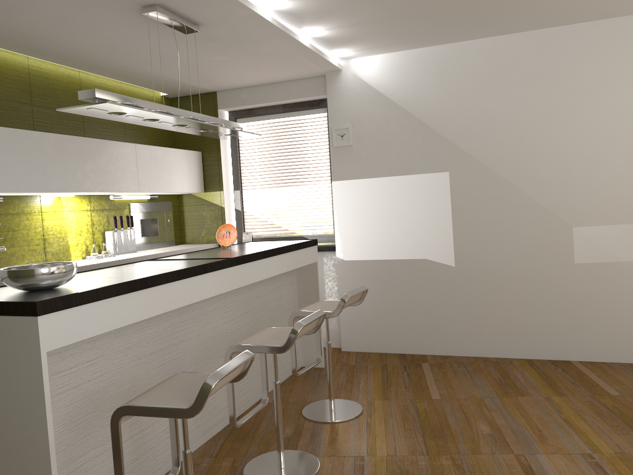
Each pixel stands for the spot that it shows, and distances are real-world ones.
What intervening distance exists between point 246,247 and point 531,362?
101 inches

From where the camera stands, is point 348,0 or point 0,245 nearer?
point 348,0

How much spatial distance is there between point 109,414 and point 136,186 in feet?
8.55

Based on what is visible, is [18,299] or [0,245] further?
[0,245]

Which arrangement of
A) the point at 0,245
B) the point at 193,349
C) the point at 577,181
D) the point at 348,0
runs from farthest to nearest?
the point at 577,181 > the point at 0,245 > the point at 348,0 > the point at 193,349

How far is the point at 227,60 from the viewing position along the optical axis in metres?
4.56

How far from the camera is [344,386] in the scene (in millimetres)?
4300

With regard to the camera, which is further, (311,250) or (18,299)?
(311,250)

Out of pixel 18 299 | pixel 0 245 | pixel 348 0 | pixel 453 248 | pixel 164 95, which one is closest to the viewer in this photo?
pixel 18 299

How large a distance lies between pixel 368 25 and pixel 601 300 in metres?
2.89

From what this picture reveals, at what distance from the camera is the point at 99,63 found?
4406mm

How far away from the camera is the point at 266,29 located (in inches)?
150

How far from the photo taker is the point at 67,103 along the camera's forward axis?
14.9 feet

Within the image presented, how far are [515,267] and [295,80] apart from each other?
2.71 m

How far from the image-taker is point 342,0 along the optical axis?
3585 millimetres

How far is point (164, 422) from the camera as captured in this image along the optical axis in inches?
120

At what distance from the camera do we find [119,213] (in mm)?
5091

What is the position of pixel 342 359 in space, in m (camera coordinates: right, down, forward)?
(0.24, 1.12, 5.05)

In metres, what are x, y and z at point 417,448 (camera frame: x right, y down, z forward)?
(0.58, 1.21, 3.15)

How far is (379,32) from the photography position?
4.32 m

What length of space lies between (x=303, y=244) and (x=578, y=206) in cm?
228

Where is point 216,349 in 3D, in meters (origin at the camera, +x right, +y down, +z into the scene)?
(-0.65, 0.72, 3.56)

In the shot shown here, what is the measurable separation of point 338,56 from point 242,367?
3.49 meters
